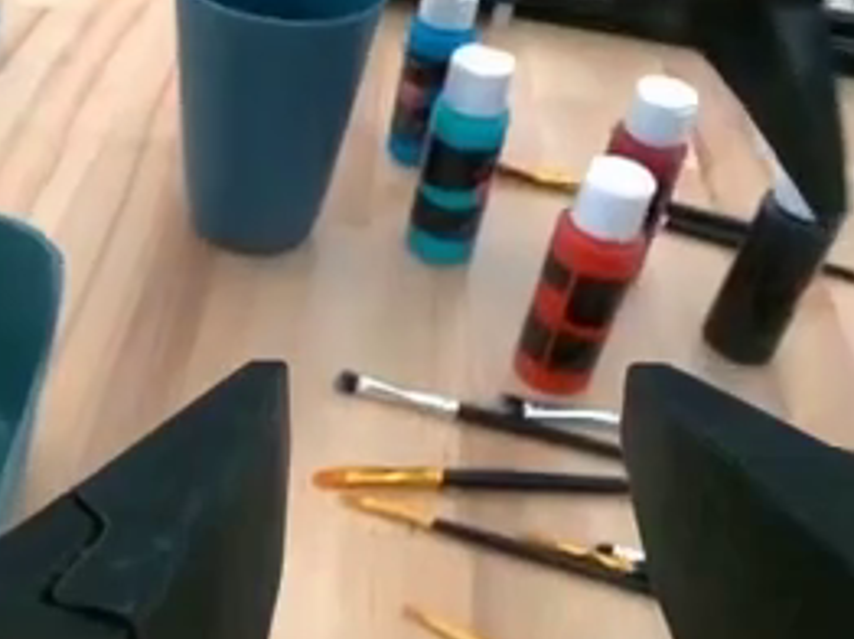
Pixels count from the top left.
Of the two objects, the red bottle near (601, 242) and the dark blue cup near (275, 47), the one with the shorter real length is the red bottle.
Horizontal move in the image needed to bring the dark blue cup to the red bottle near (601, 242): right.
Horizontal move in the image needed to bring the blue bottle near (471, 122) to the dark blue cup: left.
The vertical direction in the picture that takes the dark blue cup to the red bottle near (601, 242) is down.
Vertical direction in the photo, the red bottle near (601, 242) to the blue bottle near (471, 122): up.
